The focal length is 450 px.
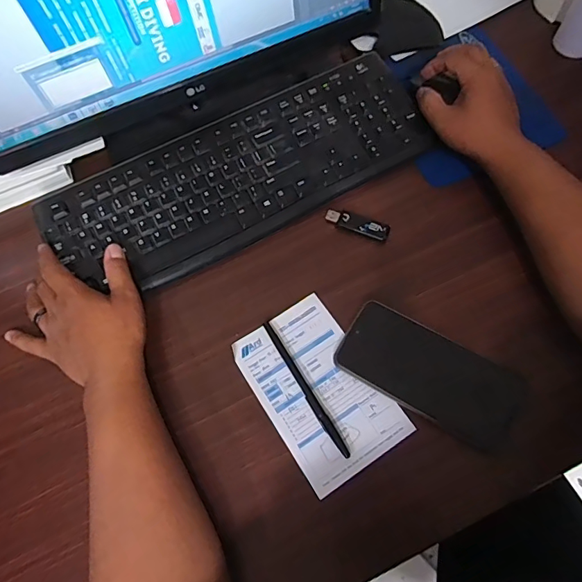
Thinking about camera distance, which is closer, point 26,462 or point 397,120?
point 26,462

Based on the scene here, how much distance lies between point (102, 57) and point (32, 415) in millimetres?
350

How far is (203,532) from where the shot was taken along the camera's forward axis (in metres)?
0.356

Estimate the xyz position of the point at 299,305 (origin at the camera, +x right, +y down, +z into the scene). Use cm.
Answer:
(0.9, 1.5, 46.5)

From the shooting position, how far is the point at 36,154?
465mm

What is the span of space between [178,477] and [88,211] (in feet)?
0.977

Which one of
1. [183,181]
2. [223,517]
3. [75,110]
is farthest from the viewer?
[183,181]

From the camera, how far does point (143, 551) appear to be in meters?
0.328

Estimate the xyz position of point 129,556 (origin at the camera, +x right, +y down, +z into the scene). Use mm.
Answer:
(-117, 192, 326)

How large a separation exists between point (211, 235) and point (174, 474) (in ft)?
0.786

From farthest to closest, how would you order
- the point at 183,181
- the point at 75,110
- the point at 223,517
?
the point at 183,181 > the point at 75,110 > the point at 223,517

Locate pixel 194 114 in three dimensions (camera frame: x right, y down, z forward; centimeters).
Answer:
(-12.1, -22.1, 56.5)

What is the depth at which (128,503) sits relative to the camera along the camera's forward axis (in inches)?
13.52

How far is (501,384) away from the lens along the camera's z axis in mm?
423

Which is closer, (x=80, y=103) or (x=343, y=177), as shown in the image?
(x=80, y=103)

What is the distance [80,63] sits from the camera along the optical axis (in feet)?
1.337

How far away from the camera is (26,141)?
0.444m

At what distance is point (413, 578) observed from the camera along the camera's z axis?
1.035m

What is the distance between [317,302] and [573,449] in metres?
0.262

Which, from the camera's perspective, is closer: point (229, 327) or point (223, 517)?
point (223, 517)

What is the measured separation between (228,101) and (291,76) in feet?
0.293

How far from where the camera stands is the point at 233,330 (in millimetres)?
459

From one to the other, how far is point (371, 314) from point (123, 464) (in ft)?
0.835
